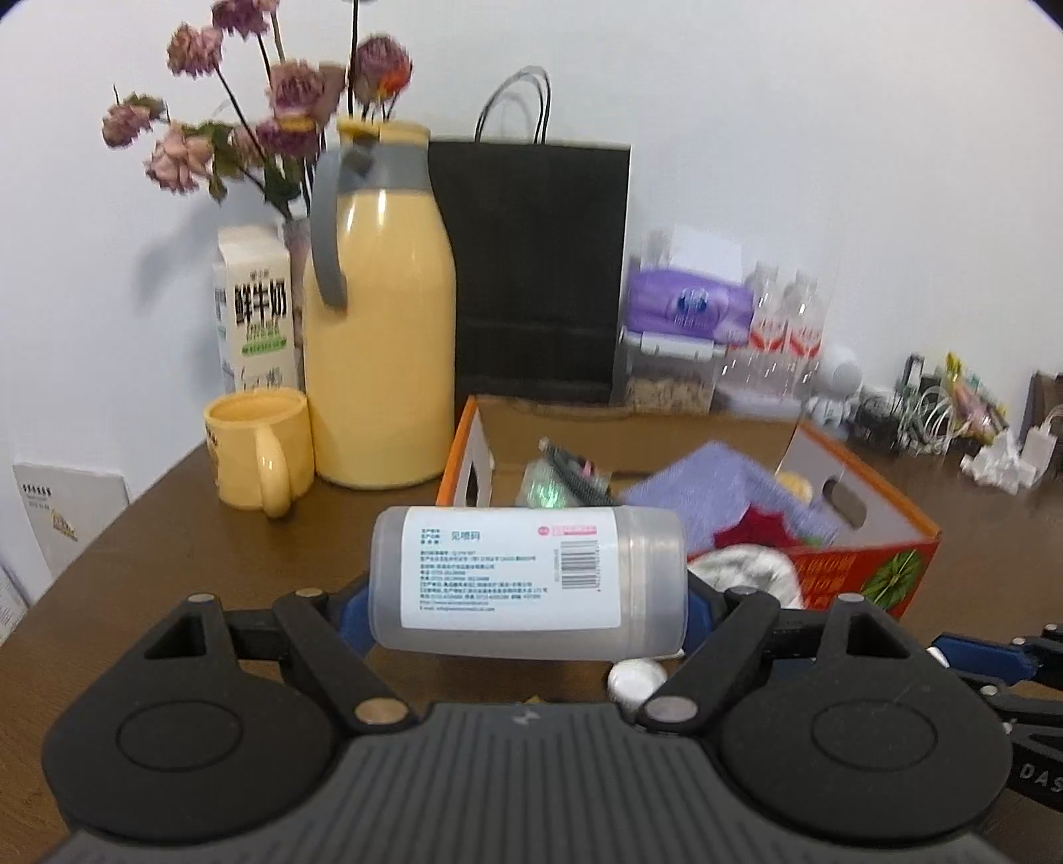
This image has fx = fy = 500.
Q: Imagine someone sliding the box at (252,274) over to the bottle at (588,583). Right or left, in the image?
A: right
Q: Does the bottle measure wider than 20 mm?
A: yes
Q: If the box at (252,274) were pushed to the printed label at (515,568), would it move closer to the viewer or farther from the viewer?
A: closer
Q: Against the printed label, is the box at (252,274) positioned right or left in this shot?
A: left
Q: Is the printed label narrow enough to fit between the fingers when they open to 40 mm?
A: yes
Q: Compared to the box at (252,274), which way vertically is the bottle in the image, down or up?
A: down
Q: To be placed on the printed label, does the box at (252,274) have to go down or up in the frame?
A: down
Q: The box at (252,274) is fixed in place. Closer to the camera or farther from it: which way does the bottle have to go to reach it?
A: farther
